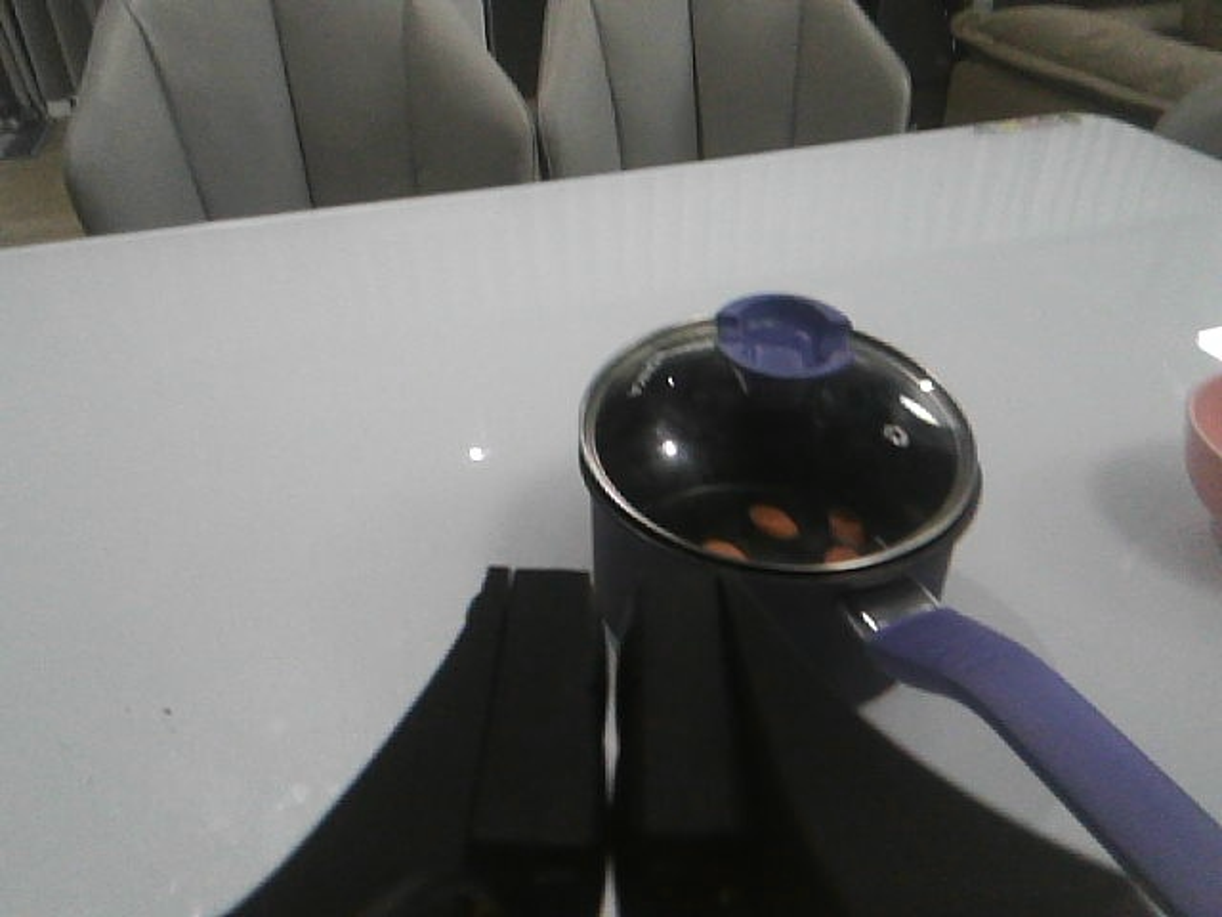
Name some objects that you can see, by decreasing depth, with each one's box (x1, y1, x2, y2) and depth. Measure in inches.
1. gray chair: [537, 0, 911, 178], 46.3 in
2. gray chair: [65, 0, 538, 233], 40.3 in

